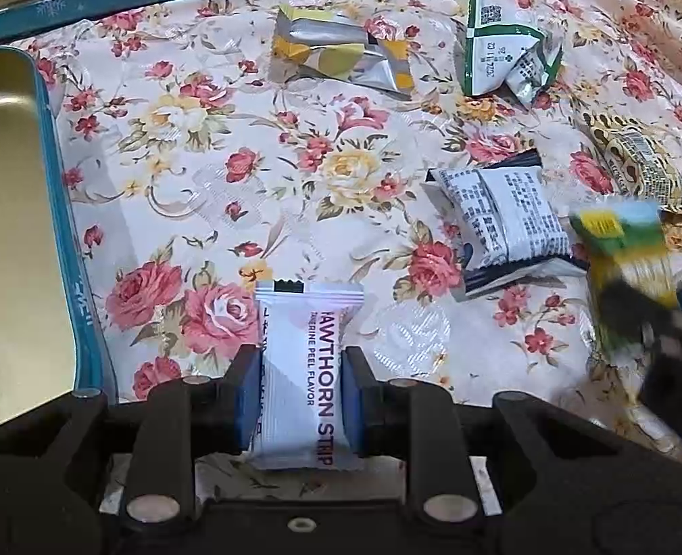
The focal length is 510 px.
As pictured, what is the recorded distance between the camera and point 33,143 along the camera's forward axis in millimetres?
196

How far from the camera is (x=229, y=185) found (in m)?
0.202

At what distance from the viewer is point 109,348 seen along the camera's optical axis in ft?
0.531

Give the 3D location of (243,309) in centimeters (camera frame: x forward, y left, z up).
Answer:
(17.7, 3.4, -1.2)

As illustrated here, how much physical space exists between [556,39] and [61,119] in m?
0.279

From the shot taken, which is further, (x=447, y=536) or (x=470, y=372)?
(x=470, y=372)

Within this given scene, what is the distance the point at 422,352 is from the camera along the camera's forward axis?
7.04 inches

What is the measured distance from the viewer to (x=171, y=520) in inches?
2.28

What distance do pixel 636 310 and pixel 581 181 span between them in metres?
0.099

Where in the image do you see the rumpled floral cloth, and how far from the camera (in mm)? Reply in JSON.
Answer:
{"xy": [232, 153], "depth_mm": 210}

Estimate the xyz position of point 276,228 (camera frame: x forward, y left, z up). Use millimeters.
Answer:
(195, 25, 19)

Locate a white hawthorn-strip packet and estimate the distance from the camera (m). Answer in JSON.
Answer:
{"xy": [304, 377], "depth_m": 0.139}

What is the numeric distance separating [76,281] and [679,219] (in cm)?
28.4

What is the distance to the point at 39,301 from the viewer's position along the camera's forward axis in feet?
0.539

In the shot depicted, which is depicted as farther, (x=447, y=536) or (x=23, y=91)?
(x=23, y=91)

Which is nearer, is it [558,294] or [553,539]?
[553,539]

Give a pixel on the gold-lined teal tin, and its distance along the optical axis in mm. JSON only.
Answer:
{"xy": [56, 181], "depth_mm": 157}

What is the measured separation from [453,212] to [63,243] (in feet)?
0.499

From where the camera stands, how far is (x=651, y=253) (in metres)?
0.180

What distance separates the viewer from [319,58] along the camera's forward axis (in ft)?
0.753
